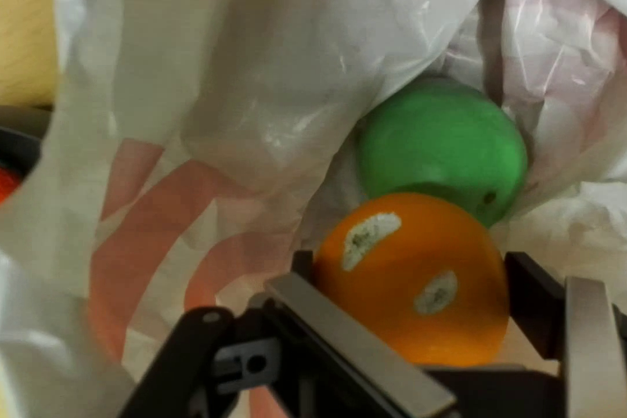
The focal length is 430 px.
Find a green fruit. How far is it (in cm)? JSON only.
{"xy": [439, 145], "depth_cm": 18.3}
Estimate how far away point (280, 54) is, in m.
0.19
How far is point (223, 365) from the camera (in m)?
0.11
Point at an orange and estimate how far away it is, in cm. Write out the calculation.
Position in the image: (407, 276)
Endpoints: (349, 216), (503, 339)
Span in the image = sqrt((503 - 349)^2 + (339 - 216)^2) = 197 px
Real span ≈ 6.7 cm
Distance from the camera = focal length * real span / span in the image = 430 * 6.7 / 197 = 14.6 cm
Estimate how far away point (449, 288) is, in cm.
13.8
